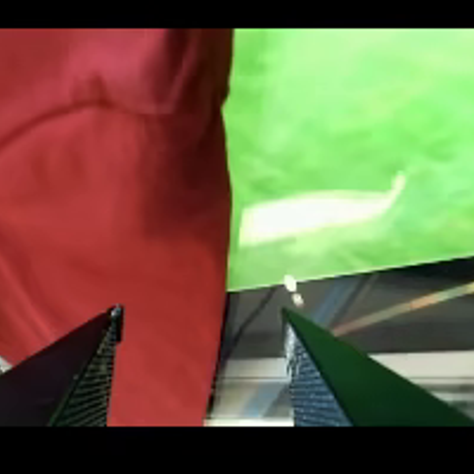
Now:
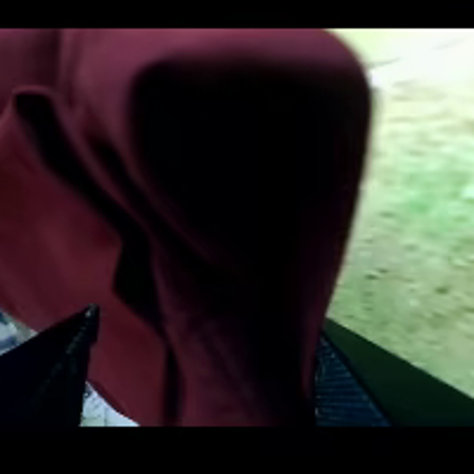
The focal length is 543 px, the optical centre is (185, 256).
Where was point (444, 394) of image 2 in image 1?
on the gripper
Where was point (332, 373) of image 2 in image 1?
on the gripper
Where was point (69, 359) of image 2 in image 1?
on the gripper
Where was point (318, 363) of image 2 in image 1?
on the gripper
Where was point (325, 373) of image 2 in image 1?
on the gripper
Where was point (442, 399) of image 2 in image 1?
on the gripper
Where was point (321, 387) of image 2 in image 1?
on the gripper
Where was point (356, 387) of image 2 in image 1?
on the gripper
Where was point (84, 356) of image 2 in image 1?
on the gripper
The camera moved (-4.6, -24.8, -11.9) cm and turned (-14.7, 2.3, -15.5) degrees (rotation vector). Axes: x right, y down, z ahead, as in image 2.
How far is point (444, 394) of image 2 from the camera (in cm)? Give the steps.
Match in image 1: it moves with the camera, so can't triangulate
Estimated depth ≈ 11.1 cm
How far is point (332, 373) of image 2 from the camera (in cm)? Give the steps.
Match in image 1: it moves with the camera, so can't triangulate
Estimated depth ≈ 14.1 cm
